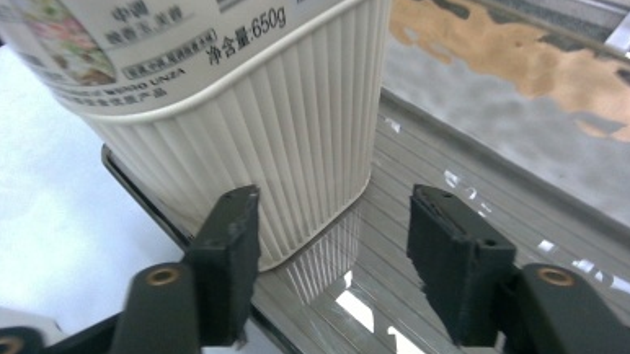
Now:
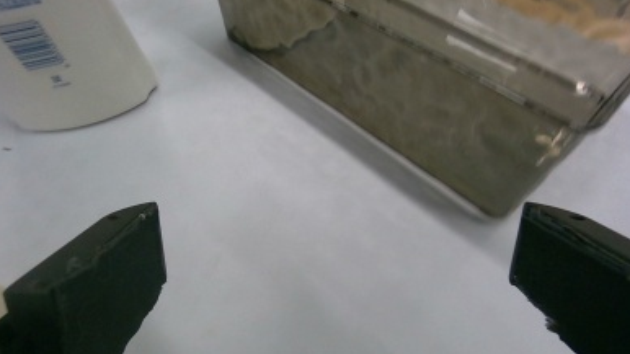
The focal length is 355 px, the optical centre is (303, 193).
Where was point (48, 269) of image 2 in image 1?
on the gripper
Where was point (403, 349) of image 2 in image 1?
out of view
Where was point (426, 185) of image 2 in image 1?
out of view
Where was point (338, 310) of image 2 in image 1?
out of view
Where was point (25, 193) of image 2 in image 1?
out of view
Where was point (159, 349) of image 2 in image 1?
out of view
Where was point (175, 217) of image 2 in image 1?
out of view
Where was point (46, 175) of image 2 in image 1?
out of view
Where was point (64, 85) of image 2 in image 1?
out of view
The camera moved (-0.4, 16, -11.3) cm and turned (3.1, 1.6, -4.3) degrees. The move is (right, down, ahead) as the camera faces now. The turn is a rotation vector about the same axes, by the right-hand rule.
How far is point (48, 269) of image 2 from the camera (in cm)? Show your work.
In image 1: it moves with the camera, so can't triangulate
Depth by eye ~ 6.1 cm
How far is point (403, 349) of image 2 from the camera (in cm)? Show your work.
In image 1: out of view, so can't triangulate
Depth by eye ~ 16.7 cm
